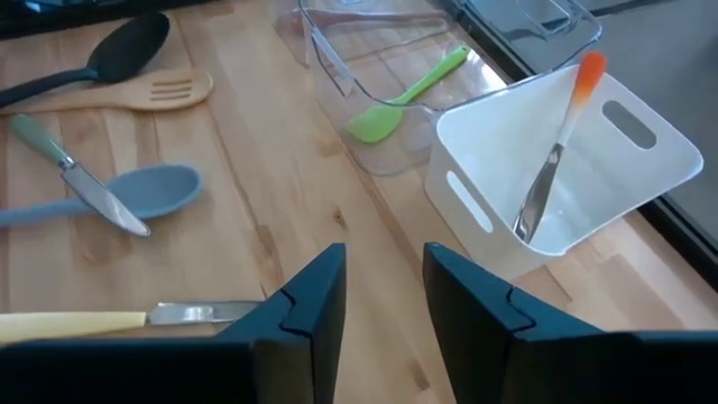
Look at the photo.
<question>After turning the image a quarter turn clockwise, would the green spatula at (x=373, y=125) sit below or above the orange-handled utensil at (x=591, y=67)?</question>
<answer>above</answer>
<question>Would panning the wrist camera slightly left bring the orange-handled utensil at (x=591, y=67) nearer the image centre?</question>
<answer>no</answer>
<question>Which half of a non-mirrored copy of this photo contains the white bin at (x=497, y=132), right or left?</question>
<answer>right</answer>
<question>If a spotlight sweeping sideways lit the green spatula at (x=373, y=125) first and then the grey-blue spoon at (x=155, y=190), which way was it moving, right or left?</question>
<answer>left</answer>
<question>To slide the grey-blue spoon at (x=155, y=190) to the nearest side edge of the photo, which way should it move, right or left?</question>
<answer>left</answer>
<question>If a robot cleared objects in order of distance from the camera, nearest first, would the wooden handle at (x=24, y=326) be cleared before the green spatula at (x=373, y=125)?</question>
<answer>yes</answer>
